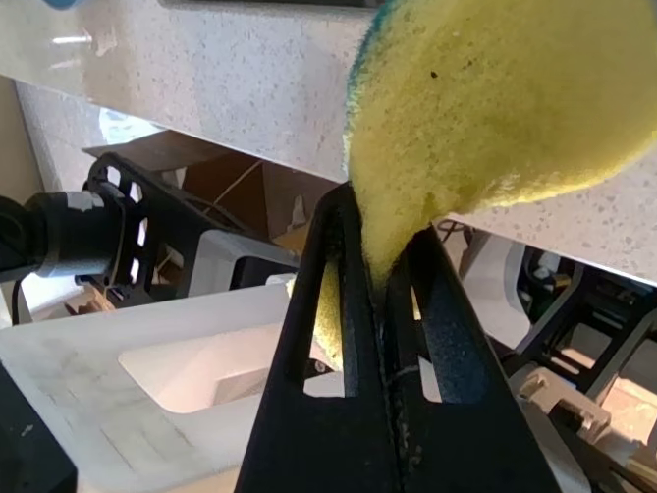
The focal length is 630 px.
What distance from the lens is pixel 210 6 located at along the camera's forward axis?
0.459 m

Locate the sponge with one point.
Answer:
(513, 56)

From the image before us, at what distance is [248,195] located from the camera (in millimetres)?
1961

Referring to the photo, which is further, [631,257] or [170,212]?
[170,212]

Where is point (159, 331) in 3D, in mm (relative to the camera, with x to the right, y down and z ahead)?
(-105, 52, 391)

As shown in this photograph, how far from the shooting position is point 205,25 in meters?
0.455

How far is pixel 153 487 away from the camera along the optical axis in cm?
26.8

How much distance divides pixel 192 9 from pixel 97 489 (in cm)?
34.5

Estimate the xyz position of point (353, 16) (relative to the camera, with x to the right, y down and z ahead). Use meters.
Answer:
(0.013, -0.131, 0.360)

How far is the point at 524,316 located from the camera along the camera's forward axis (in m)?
1.174

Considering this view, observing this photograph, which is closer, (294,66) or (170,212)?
(294,66)

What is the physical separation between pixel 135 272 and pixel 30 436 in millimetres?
392

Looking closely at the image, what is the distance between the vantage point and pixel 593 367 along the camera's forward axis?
3.021 ft

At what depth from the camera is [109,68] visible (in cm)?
58.1

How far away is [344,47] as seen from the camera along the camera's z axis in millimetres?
365

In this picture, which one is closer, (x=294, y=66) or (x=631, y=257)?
(x=631, y=257)

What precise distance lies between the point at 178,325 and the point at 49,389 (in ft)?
0.359
